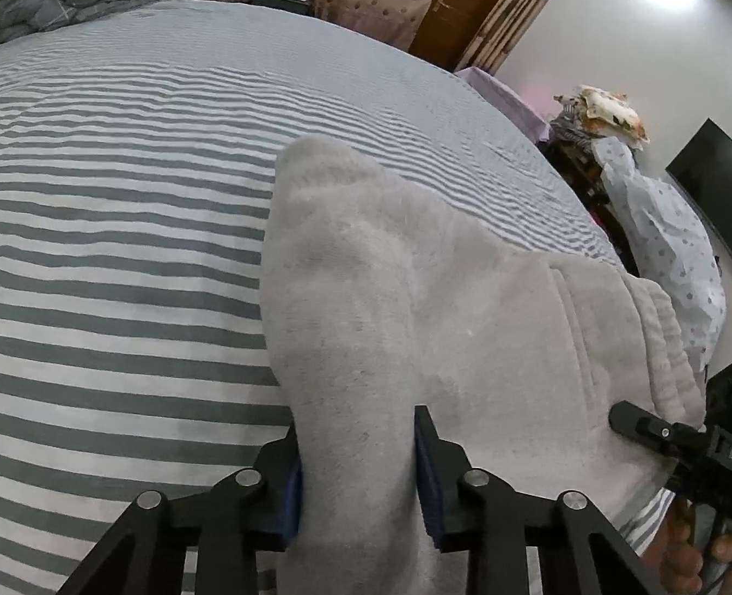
Can you see whether the spot at pixel 140,393 or the spot at pixel 219,198 is farther from the camera?
the spot at pixel 219,198
Let me know whether the spot at pixel 431,503 is farther from the camera than 5 centimetres. Return a boolean.
true
Where along the depth axis is the spot at pixel 613,178, counting from the camera?
approx. 127.3 centimetres
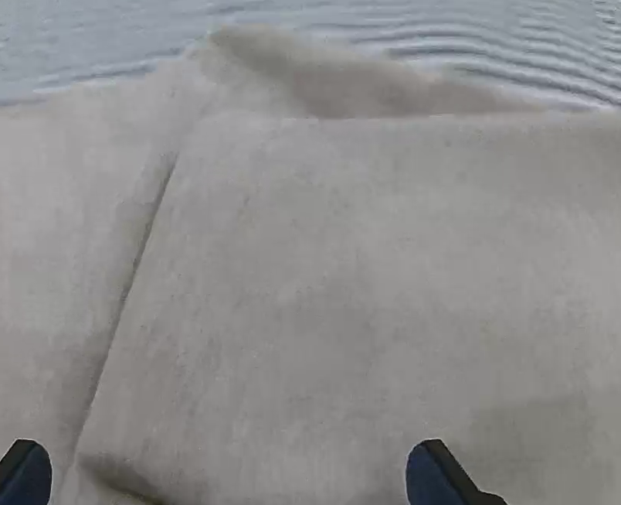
Can you see whether the spot at pixel 473,496 or the spot at pixel 30,356 is farther from the camera?
the spot at pixel 30,356
Let me know whether the spot at pixel 86,439 is farther from the camera than 7.3 centimetres. Return a boolean.
true
Where along the depth axis is the spot at pixel 48,6, counting from the camera?
approx. 39.0 centimetres
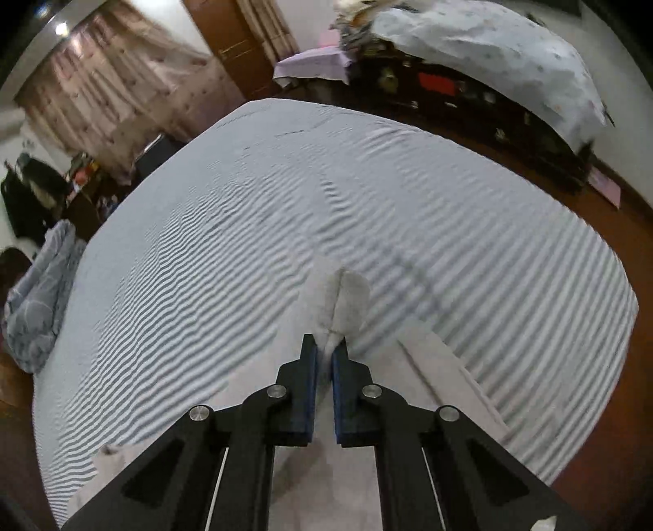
Can you see whether the spot at pixel 145,117 or the spot at pixel 358,358 is farther from the camera?
the spot at pixel 145,117
Let me know whether the spot at pixel 178,109 is farther from the camera than 100 centimetres. Return a boolean.
true
Where along the depth axis is the spot at pixel 189,187, counting from the camera?
approx. 59.8 centimetres
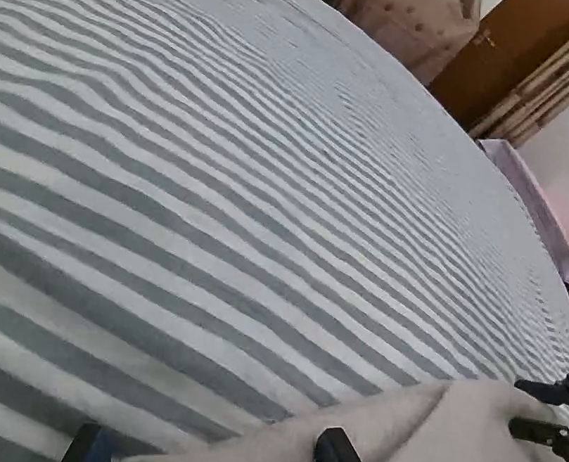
Can you see whether the spot at pixel 251,65 or the spot at pixel 435,51 is farther from the camera?
the spot at pixel 435,51
Let me know whether the spot at pixel 392,24 is farther from the camera than 200 centimetres. Return a boolean.
true
Where along the depth axis is the spot at pixel 40,332, counting from the camera?
approx. 8.6 centimetres
